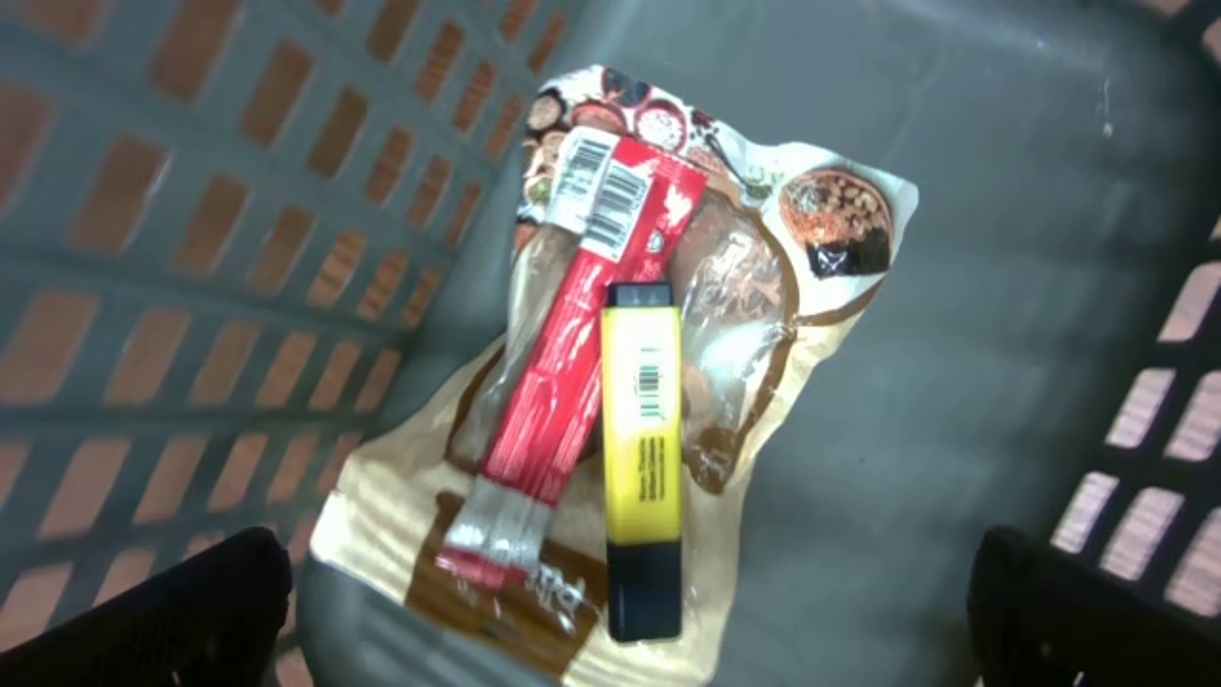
Q1. Determine the length of the yellow highlighter. A rough figure will do.
A1. 12 centimeters

Q2. What's the distance to the yellow highlighter from the camera position? A rough figure will do.
A2. 19 centimeters

